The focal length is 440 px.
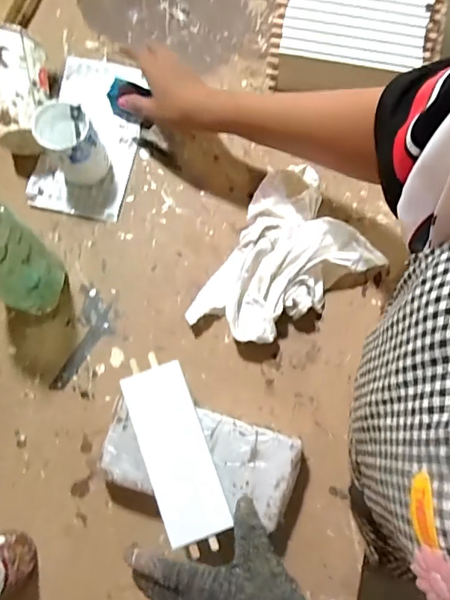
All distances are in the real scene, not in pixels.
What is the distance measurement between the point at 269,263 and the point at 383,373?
238 millimetres

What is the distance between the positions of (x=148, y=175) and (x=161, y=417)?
0.337 metres

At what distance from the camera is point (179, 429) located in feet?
1.501

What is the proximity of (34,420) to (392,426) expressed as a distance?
1.404 ft

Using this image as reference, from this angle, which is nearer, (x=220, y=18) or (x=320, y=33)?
(x=320, y=33)

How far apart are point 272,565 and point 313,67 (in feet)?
1.893

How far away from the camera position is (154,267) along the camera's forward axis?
0.587 meters

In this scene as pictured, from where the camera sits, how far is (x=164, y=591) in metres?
0.371

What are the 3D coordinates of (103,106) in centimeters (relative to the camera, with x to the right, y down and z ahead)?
(-16.9, -27.0, 66.5)

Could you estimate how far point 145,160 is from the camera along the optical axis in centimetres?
63.4

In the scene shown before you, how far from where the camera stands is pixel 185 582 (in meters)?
0.359

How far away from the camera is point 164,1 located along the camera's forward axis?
71.4 centimetres

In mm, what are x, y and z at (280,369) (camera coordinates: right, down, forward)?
(69, 86, 532)

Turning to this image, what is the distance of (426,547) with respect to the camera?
0.230 meters

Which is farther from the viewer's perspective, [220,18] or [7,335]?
[220,18]

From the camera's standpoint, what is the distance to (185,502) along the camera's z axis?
43.5 centimetres

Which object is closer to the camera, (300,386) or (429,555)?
(429,555)

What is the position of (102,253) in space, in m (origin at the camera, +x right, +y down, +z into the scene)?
(-0.158, -0.058, 0.598)

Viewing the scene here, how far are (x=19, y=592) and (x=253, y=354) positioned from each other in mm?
372

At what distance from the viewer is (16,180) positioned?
635 mm

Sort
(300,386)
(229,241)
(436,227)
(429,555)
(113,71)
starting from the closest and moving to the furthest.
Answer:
1. (429,555)
2. (436,227)
3. (300,386)
4. (229,241)
5. (113,71)

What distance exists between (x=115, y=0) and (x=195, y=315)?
50.8cm

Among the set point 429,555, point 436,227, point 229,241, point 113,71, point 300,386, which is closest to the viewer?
point 429,555
